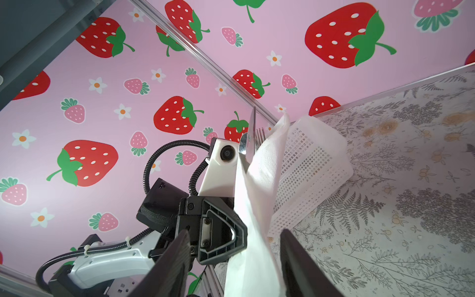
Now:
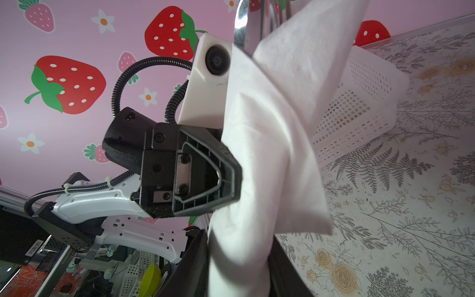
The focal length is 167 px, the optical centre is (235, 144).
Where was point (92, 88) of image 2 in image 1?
[106, 162]
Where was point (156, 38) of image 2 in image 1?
[162, 119]
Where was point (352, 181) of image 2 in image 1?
[332, 225]
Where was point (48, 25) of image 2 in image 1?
[80, 118]
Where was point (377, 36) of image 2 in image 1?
[331, 105]
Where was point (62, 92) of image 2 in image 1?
[80, 168]
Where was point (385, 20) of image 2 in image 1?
[334, 95]
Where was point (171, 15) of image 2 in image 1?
[175, 102]
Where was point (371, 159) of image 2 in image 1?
[342, 203]
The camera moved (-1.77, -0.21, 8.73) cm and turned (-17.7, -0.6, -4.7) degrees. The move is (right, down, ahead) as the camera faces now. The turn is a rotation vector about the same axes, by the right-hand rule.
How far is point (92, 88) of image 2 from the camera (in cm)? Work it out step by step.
In image 1: (106, 162)
Lens distortion: small
Without the rotation = (106, 162) rotated by (17.7, 0.6, 4.7) degrees = (107, 99)
Shift in x = 107 − 92 = 15 px
Pixels from centre = 107 − 235 = -128 px
Depth = (focal length × move right − pixels from centre × move ahead) / shift = (167 × (-1.77) − (-128) × 8.73) / 15 = (-295.59 − (-1117.44)) / 15 = 821.85 / 15 = 54.8 cm
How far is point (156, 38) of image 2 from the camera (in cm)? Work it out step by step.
In image 1: (162, 119)
Lens distortion: small, but non-square pixels can throw off triangulation
Estimated depth ≈ 59.1 cm
